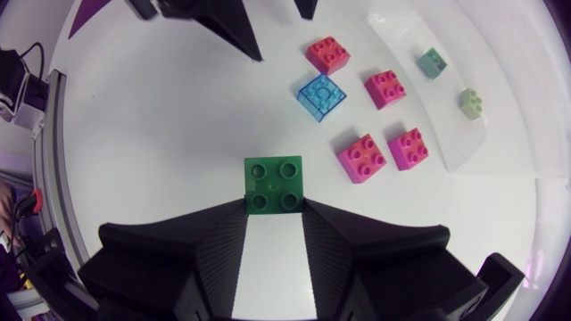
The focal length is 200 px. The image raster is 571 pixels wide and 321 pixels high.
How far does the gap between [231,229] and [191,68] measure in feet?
0.613

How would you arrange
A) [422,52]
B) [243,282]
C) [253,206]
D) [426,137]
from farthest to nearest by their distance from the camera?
[422,52] > [426,137] > [243,282] > [253,206]

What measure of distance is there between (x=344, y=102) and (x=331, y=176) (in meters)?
0.074

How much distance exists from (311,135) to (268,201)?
9.9 cm

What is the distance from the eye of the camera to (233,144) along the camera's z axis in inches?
7.08

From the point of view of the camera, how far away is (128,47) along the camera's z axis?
8.02 inches

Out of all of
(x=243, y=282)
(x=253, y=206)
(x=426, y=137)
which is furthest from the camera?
(x=426, y=137)

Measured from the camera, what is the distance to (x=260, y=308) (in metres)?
0.151

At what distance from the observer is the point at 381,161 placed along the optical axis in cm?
15.7

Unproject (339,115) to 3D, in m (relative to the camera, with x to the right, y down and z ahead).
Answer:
(0.059, -0.033, 0.186)

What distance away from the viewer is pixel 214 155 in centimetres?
17.8

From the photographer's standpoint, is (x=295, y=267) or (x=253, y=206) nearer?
(x=253, y=206)

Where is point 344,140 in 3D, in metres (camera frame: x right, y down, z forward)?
(0.063, -0.009, 0.182)

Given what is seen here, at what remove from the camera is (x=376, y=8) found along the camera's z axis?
0.219 m

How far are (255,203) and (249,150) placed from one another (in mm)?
86

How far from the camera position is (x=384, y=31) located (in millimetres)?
210

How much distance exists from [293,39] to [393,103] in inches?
5.10

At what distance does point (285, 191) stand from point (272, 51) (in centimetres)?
16.1

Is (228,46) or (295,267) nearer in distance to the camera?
(295,267)

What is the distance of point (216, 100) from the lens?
18.7 centimetres

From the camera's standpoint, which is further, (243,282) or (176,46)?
(176,46)

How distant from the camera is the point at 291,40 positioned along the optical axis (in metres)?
0.202

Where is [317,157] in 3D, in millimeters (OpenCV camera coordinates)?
(35, 6, 178)
